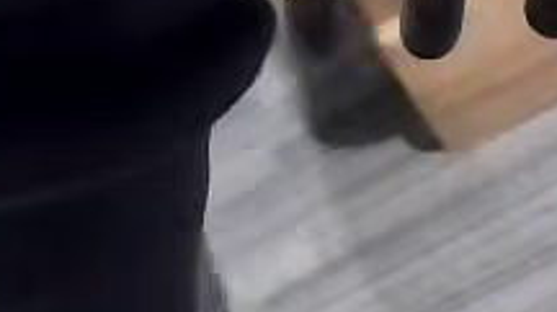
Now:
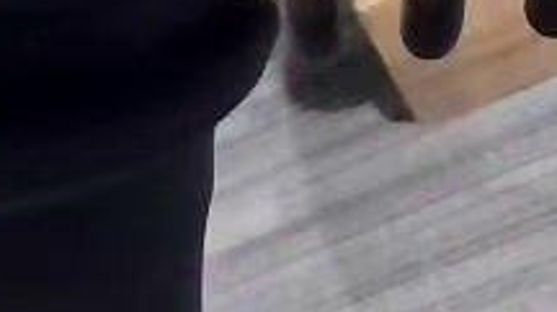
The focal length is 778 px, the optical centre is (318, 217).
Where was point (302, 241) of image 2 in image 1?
[343, 279]
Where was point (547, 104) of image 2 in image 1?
out of view
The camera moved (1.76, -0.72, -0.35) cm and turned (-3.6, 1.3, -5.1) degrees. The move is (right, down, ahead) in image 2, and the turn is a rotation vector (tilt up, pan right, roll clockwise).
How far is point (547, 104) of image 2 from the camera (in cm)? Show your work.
Same point in image 1: out of view, so can't triangulate
Depth by eye ≈ 67.1 cm
